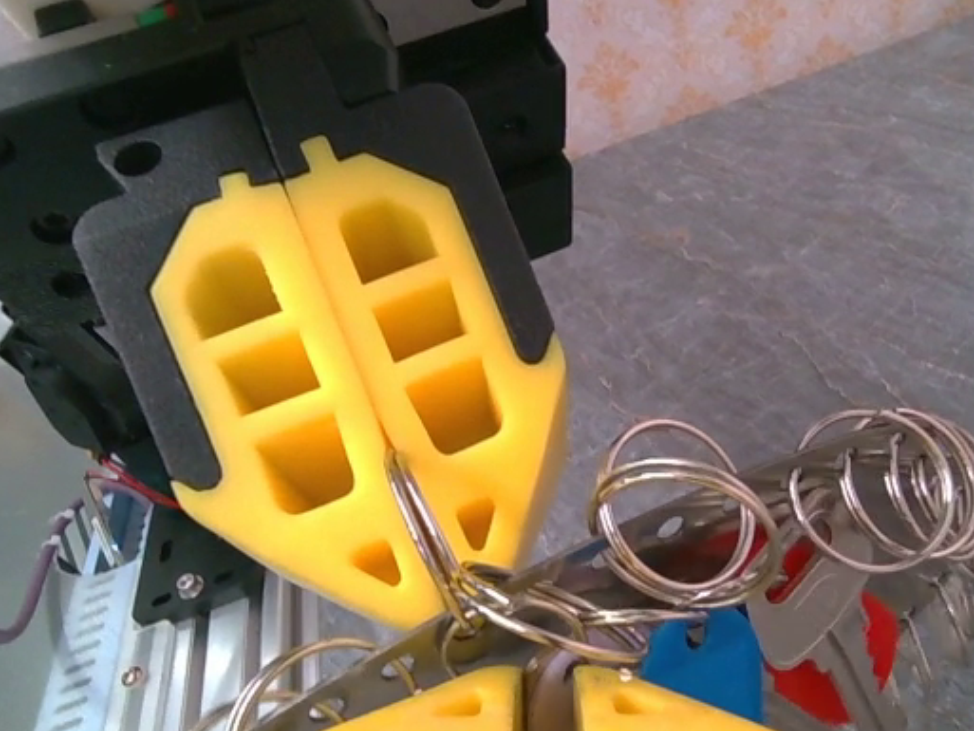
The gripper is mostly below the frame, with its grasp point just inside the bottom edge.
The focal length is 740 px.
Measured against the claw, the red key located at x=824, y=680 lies right.
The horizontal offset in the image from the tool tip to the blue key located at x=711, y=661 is two centimetres to the right.
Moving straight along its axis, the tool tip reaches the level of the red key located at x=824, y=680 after two centimetres.
